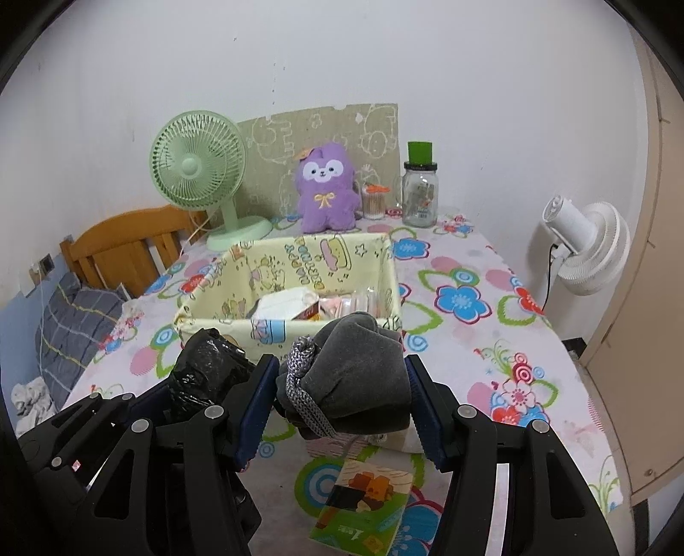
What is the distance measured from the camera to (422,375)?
3.82 inches

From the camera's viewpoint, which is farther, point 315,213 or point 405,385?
point 315,213

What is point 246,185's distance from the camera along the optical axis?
0.66m

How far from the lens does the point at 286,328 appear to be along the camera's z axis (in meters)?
0.19

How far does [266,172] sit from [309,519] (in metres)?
0.72

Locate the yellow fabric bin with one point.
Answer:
(213, 318)

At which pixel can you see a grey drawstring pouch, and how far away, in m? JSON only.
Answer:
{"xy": [359, 376], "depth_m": 0.094}

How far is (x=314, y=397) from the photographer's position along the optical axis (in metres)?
0.09

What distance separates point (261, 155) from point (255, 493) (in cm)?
70.4

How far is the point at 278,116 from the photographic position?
0.54m

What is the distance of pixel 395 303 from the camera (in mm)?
194

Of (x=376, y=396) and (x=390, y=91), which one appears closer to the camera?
(x=376, y=396)

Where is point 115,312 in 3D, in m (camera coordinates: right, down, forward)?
(-0.837, 0.071, 0.718)

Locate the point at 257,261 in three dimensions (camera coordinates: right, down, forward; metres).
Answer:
(-0.106, -0.042, 0.328)

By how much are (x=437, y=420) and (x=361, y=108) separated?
66.8 centimetres

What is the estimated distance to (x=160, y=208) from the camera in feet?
2.17

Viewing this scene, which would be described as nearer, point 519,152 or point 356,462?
point 356,462

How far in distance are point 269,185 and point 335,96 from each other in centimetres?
30.0

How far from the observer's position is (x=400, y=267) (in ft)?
1.39
